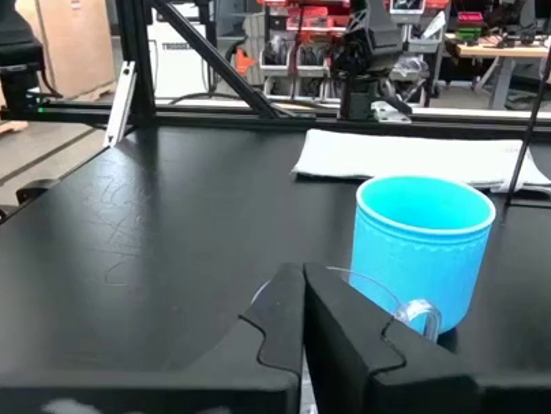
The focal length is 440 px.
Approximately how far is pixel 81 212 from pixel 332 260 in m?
0.276

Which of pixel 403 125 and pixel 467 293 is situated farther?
pixel 403 125

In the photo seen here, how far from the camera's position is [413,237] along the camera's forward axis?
26.3 centimetres

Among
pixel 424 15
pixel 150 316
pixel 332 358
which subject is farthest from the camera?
pixel 424 15

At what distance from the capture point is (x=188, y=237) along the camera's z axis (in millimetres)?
431

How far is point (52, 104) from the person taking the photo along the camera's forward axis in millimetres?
800

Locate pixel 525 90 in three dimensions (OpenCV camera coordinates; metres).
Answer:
(1.693, -0.787, 3.036)

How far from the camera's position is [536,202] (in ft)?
1.624

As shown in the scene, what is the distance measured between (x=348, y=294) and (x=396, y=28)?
670 millimetres

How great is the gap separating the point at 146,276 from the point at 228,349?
0.328m

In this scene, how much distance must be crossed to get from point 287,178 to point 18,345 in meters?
0.349

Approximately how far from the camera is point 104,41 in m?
3.823

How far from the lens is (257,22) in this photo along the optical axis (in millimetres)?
2471

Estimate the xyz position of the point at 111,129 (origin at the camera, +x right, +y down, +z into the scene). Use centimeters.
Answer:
(-25.8, -12.2, 67.7)

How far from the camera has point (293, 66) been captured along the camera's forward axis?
2.322 metres

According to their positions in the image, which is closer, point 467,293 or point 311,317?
point 311,317

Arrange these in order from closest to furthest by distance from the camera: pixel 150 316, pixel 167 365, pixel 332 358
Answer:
pixel 332 358
pixel 167 365
pixel 150 316

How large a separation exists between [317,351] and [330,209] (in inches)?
15.80

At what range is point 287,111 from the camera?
74.3cm

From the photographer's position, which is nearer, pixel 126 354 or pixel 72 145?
pixel 126 354

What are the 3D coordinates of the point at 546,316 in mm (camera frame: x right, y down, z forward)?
(201, 81, 334)

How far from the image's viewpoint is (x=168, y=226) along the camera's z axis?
0.450 metres
